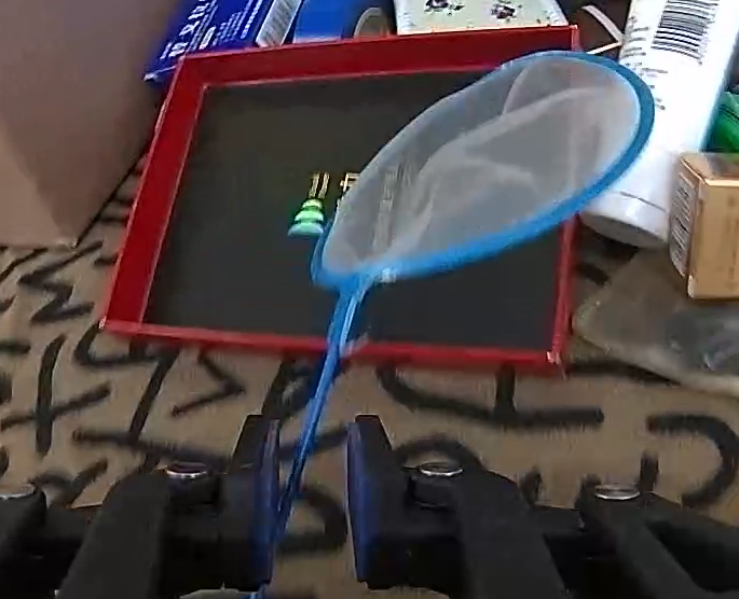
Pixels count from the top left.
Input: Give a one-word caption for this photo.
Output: Net
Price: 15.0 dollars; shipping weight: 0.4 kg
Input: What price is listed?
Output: 15.0 dollars
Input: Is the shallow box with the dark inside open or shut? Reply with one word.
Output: Open
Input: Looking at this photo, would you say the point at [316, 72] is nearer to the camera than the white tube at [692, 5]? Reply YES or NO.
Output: NO
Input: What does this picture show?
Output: A robot gripper's jaws are near a small blue-rimmed net that lies over a shallow red-edged box on a patterned cloth, with packages and a white tube around it.
